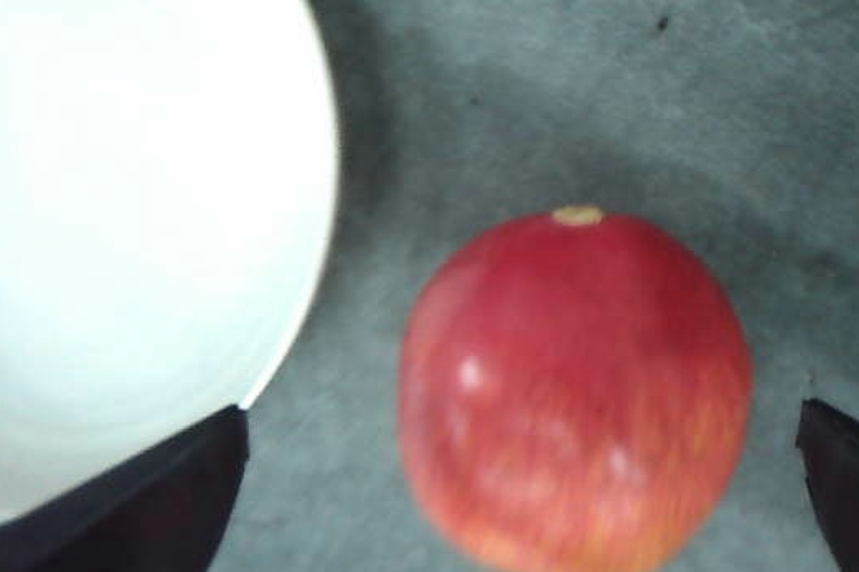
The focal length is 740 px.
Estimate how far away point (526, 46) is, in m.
0.209
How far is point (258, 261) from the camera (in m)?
0.215
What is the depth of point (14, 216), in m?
0.232
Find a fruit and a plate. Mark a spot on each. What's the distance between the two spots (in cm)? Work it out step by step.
Fruit: at (577, 365), depth ≈ 13.7 cm
Plate: at (159, 109), depth ≈ 22.4 cm
Offset in the image plane ≈ 13.4 cm
Depth offset = 22.4 - 13.7 = 8.7 cm
Straight-line distance = sqrt(offset in the image plane^2 + depth offset^2) = sqrt(13.4^2 + 8.7^2) = 16.0 cm
